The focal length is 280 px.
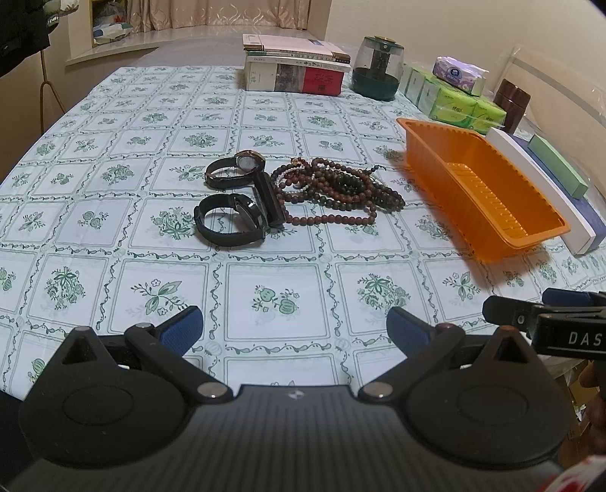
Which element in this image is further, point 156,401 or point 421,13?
point 421,13

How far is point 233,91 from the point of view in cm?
53.6

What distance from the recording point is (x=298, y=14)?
152.3cm

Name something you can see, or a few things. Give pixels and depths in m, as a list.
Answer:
- black watch [230, 220]: 0.281 m
- empty orange tray [489, 189]: 0.408 m
- gold-rimmed watch [236, 170]: 0.340 m

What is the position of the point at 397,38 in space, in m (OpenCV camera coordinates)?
(0.543, -1.081, 1.149)

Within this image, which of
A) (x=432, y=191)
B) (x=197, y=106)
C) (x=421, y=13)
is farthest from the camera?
(x=421, y=13)

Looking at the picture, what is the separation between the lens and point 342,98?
58.2cm

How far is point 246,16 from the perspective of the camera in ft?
5.10

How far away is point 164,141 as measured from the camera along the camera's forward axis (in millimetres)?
366

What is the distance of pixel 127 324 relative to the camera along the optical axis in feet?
0.62

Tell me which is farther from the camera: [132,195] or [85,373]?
[132,195]

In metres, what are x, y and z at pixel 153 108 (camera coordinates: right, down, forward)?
(-0.269, -0.249, 0.443)

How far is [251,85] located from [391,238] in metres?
0.46

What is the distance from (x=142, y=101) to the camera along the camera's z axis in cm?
46.2

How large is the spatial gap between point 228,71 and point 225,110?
0.28m

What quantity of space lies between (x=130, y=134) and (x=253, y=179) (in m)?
0.24

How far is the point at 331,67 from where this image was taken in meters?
0.53

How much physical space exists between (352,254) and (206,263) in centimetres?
13.9
